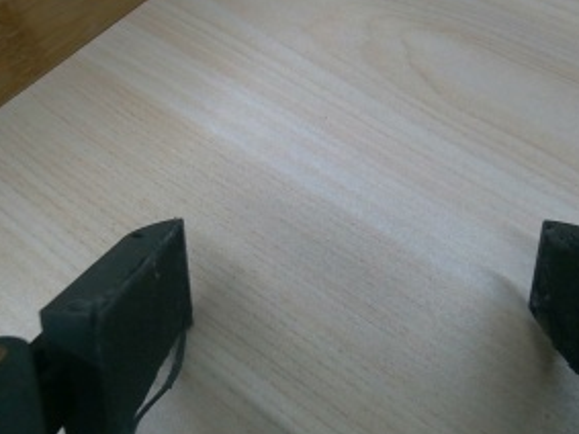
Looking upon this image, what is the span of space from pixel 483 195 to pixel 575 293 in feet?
0.165

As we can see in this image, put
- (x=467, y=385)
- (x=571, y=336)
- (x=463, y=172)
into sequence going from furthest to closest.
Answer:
1. (x=463, y=172)
2. (x=467, y=385)
3. (x=571, y=336)

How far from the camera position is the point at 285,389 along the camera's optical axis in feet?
0.337

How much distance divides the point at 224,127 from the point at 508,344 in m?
0.100

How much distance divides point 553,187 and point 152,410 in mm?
117

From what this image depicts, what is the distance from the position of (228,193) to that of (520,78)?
100 millimetres

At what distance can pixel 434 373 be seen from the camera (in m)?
0.101

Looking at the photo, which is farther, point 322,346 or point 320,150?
point 320,150

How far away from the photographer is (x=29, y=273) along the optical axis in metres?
0.122

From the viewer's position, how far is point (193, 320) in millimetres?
112

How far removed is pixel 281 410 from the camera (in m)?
0.101

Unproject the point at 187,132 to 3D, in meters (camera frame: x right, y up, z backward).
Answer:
(-0.032, 0.027, -0.141)

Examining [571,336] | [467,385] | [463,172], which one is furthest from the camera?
[463,172]

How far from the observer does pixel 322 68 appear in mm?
149

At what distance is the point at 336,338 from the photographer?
107mm

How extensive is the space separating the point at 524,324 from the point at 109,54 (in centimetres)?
15.9

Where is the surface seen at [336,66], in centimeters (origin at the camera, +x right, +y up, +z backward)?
(1.6, 5.1, -14.9)

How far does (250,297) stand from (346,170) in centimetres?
4.6

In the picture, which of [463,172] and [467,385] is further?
[463,172]

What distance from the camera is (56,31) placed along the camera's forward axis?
16.0 centimetres

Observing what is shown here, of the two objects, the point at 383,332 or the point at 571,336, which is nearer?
the point at 571,336

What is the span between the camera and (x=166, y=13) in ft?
0.561

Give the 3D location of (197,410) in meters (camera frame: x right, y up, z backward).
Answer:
(-0.021, -0.044, -0.102)
